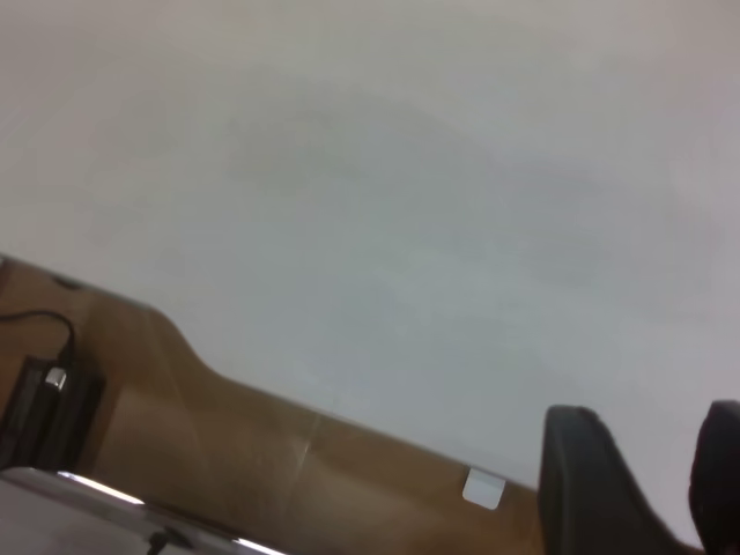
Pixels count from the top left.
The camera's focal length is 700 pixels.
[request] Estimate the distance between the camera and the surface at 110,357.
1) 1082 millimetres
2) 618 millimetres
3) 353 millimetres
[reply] 1
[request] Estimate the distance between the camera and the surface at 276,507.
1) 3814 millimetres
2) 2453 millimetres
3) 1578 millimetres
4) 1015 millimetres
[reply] 4
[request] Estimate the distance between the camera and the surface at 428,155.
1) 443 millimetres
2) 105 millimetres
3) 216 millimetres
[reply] 1
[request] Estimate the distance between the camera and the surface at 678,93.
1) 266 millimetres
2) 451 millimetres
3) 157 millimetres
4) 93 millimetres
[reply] 2
